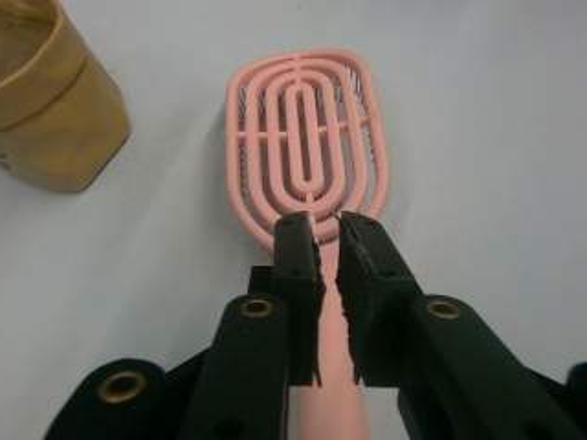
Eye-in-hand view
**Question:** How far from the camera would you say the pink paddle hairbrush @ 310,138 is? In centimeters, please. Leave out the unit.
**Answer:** 18.9

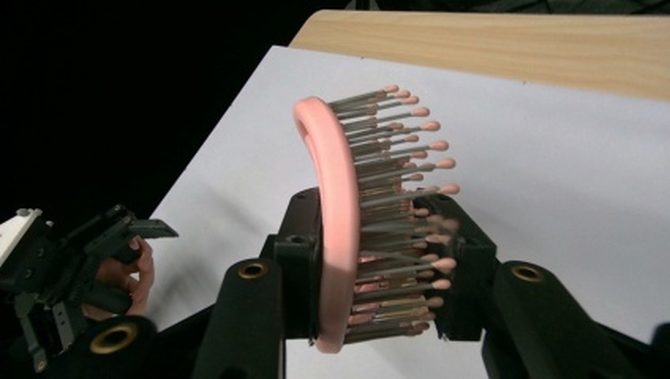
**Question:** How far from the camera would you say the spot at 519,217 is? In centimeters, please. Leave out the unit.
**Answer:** 25.7

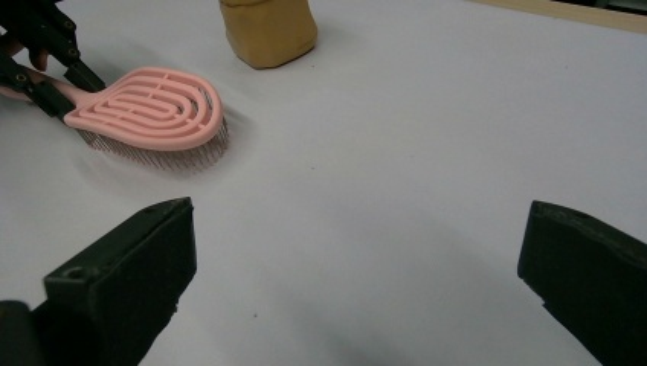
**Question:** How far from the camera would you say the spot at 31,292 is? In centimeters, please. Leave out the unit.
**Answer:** 18.2

